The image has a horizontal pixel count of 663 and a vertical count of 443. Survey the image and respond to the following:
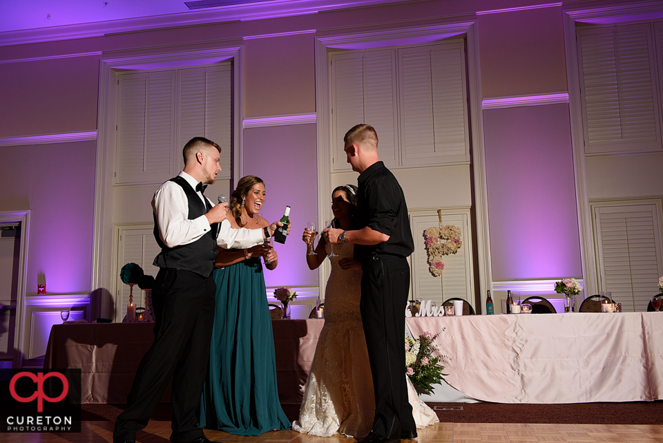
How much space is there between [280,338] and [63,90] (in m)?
5.73

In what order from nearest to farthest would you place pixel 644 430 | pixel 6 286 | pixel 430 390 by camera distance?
pixel 644 430, pixel 430 390, pixel 6 286

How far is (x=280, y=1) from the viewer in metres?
7.45

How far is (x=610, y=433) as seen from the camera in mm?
3133

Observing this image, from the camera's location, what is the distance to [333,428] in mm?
3156

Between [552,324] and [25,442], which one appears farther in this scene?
[552,324]

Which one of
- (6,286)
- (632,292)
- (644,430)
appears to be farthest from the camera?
(6,286)

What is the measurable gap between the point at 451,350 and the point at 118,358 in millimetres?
2877

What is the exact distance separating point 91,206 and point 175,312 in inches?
223

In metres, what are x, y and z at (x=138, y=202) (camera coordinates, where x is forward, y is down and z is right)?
(7.80, -0.27, -2.81)

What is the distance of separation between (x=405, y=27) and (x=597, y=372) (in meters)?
5.03

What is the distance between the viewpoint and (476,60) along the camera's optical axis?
23.1 feet

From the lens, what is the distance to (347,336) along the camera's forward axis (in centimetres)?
329

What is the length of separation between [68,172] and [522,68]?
6468mm

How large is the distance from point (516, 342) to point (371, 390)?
1662 mm

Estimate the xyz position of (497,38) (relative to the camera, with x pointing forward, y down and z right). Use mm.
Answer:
(7066, -2411, 2188)

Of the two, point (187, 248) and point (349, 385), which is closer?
point (187, 248)

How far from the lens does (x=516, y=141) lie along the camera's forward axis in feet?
22.6

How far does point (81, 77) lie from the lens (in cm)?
798

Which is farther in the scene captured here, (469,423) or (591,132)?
(591,132)

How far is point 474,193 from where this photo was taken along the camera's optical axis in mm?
7023

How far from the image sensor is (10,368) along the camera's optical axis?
746 cm

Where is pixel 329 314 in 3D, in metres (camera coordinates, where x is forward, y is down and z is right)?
(3.36, 0.58, -0.02)
